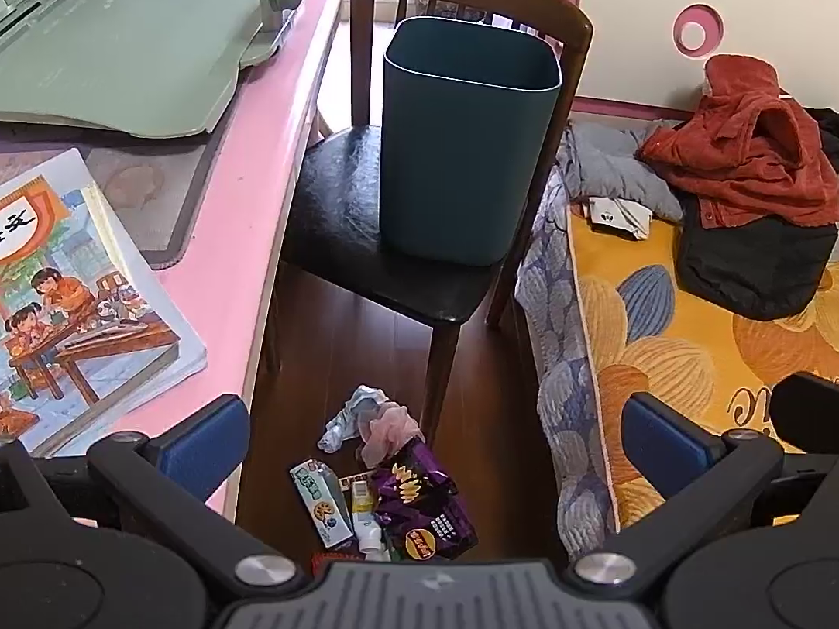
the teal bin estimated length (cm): 35
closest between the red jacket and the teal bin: teal bin
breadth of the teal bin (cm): 20
